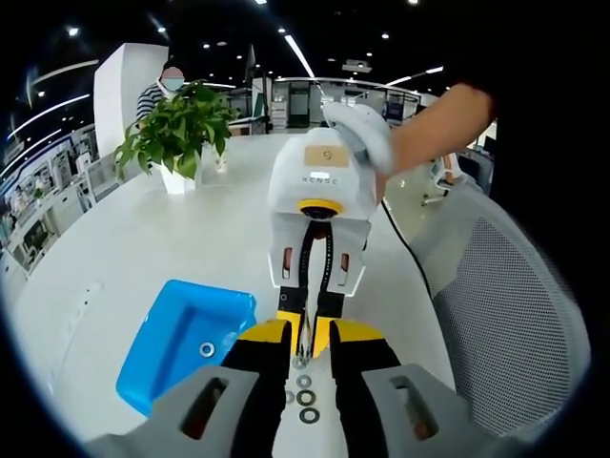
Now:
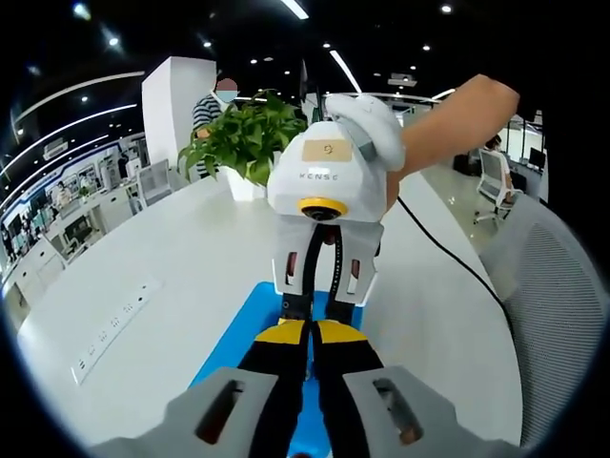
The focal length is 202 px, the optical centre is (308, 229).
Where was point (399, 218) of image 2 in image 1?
hidden
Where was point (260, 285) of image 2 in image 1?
[170, 283]
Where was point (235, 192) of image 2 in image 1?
[168, 186]
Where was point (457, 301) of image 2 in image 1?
[377, 293]
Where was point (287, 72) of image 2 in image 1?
[239, 57]
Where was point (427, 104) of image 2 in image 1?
[381, 90]
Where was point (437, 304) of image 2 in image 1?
[352, 297]
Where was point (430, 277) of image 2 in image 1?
hidden
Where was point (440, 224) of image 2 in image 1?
hidden
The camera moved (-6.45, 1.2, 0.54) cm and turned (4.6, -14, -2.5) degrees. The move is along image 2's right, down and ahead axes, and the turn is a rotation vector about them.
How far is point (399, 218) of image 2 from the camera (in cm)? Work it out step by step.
Match in image 1: hidden, so can't triangulate
Depth ≈ 45.0 cm
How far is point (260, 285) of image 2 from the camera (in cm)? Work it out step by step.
Match in image 1: (170, 283)
Lens distortion: too large to triangulate
Depth ≈ 22.2 cm
